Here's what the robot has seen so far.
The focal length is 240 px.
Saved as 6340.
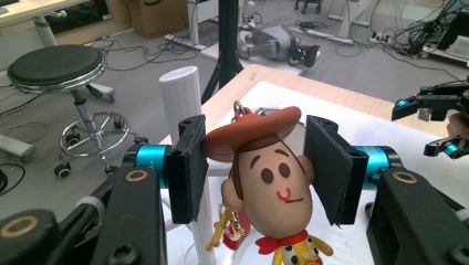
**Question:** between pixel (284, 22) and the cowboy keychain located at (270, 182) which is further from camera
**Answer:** pixel (284, 22)

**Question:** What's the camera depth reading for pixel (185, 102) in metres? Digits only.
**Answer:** 0.12

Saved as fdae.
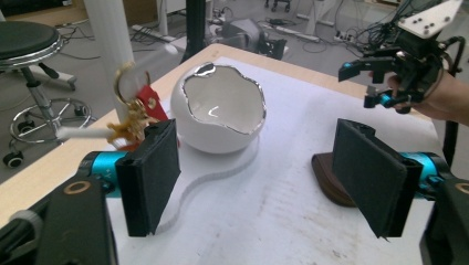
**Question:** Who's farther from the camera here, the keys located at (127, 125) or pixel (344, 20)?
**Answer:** pixel (344, 20)

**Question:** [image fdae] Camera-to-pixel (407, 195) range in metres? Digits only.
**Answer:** 0.07

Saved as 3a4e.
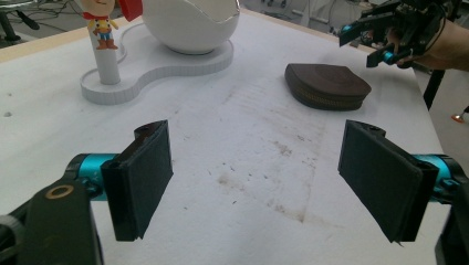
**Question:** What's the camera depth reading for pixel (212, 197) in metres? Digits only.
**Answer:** 0.19

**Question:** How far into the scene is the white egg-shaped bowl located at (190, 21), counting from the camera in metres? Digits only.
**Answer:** 0.28

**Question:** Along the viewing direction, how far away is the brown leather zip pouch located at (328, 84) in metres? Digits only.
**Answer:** 0.31

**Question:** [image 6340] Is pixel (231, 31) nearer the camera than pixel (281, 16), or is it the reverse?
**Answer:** pixel (231, 31)

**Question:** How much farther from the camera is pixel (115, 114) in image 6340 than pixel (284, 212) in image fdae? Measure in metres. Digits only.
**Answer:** 0.99

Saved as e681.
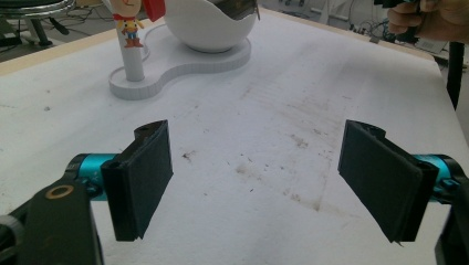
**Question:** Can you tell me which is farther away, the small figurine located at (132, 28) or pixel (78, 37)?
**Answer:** pixel (78, 37)

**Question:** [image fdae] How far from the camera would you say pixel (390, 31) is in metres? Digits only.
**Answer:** 2.53

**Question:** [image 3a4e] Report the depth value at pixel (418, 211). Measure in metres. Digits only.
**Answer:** 0.07

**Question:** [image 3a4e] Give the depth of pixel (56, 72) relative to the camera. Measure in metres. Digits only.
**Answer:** 0.28

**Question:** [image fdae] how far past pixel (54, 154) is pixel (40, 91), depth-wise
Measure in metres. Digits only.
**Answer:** 0.65

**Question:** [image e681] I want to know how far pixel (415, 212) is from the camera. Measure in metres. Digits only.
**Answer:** 0.07

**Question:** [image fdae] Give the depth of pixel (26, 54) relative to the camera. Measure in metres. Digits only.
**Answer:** 0.79

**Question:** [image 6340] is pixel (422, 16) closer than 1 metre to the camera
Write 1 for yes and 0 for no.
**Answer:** 0

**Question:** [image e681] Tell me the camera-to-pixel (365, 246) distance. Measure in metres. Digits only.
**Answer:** 0.17

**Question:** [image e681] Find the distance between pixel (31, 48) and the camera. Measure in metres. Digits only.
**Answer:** 1.59

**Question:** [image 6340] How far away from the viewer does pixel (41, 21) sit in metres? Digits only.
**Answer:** 1.45

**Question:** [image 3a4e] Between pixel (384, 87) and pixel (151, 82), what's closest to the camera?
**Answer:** pixel (151, 82)

